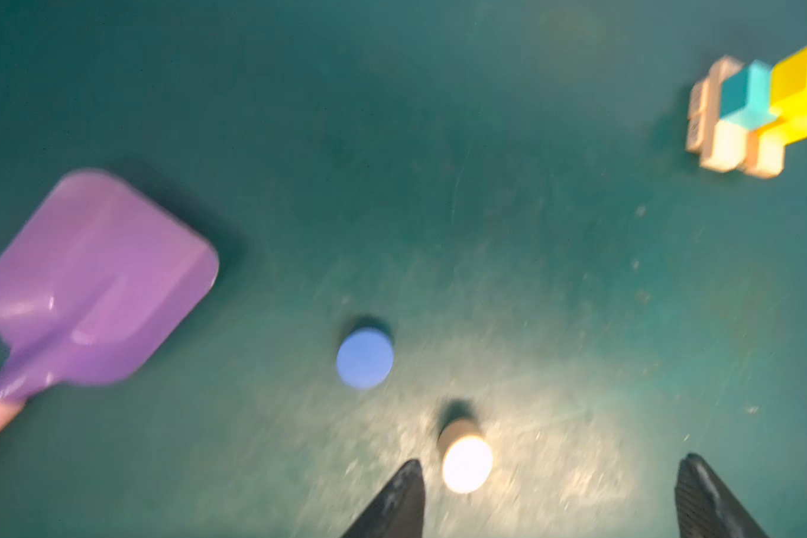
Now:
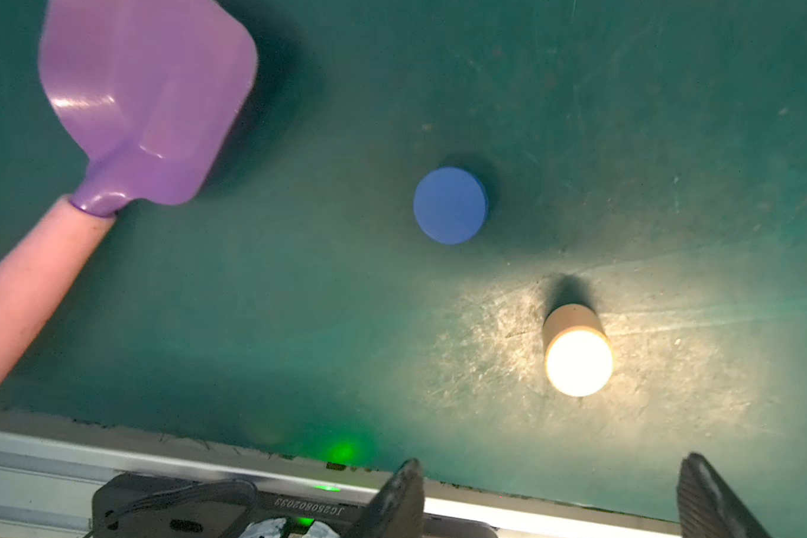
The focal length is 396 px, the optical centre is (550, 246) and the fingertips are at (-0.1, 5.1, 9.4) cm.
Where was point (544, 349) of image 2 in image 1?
[439, 459]
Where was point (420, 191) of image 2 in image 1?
[342, 350]
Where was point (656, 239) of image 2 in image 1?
[516, 364]
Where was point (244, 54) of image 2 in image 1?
[205, 261]
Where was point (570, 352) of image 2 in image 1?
[461, 455]
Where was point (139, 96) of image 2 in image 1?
[85, 295]
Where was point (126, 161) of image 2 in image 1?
[54, 350]
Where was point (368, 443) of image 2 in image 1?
out of view
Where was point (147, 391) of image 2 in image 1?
out of view
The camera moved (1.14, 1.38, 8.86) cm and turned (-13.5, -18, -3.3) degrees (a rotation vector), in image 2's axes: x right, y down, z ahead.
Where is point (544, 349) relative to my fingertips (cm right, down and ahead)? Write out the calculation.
In image 1: (439, 459)
Lens distortion: small
With the camera's turn undone = (439, 459) rotated by (13.5, 18, 3.3) degrees = (563, 342)
Shift in x = 563 - 544 = 19 px
Pixels from centre = 563 - 550 = 13 px
Depth = (focal length × move right - pixels from centre × move ahead) / shift = (396 × 1.14 - 13 × 8.86) / 19 = (451.44 - 115.18) / 19 = 336.26 / 19 = 17.7 cm
Right of the camera ≈ -0.3 cm
Down from the camera ≈ 4.3 cm
From the fingertips = (right, down, depth) - fingertips = (-0.3, 4.3, 17.7) - (-0.1, 5.1, 9.4) = (-0.2, -0.8, 8.3) cm
Would the fingertips close on that exact spot? no
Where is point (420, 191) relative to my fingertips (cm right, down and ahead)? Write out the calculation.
In image 1: (342, 350)
Lens distortion: small
With the camera's turn undone = (342, 350) rotated by (13.5, 18, 3.3) degrees = (484, 241)
Shift in x = 484 - 420 = 64 px
Pixels from centre = 484 - 550 = -66 px
Depth = (focal length × move right - pixels from centre × move ahead) / shift = (396 × 1.14 - (-66) × 8.86) / 64 = (451.44 - (-584.76)) / 64 = 1036.2 / 64 = 16.2 cm
Right of the camera ≈ -5.3 cm
Down from the camera ≈ -2.1 cm
From the fingertips = (right, down, depth) - fingertips = (-5.3, -2.1, 16.2) - (-0.1, 5.1, 9.4) = (-5.2, -7.2, 6.8) cm
Would the fingertips close on that exact spot? no
